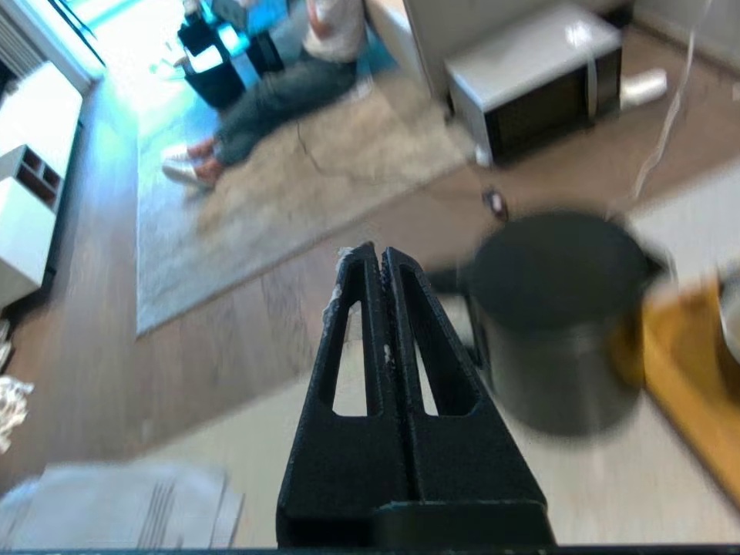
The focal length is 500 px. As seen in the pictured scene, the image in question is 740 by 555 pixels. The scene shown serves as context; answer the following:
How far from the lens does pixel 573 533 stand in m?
0.425

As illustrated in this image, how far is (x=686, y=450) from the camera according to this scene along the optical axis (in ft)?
1.427

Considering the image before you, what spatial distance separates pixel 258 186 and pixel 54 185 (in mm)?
1604

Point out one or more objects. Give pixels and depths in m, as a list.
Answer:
- kettle (556, 316): 0.329 m

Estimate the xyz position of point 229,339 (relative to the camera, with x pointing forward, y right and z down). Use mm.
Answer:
(1905, -550, 241)

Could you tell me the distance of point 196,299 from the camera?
6.928 ft

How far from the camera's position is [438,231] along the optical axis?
1853 millimetres

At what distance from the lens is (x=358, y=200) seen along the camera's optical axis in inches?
83.03

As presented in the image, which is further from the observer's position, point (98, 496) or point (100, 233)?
point (100, 233)

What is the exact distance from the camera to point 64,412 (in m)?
1.979

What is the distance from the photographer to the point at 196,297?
211.8 centimetres

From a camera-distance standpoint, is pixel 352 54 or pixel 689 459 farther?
pixel 352 54

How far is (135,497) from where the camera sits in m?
0.587

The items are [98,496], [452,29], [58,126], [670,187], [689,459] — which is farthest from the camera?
[58,126]

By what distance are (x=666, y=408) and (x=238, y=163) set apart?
2.497m

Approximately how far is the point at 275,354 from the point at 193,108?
2184 mm

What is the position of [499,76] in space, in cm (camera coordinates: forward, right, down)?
(175.0, 44.0, -68.8)

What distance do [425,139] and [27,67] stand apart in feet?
12.549
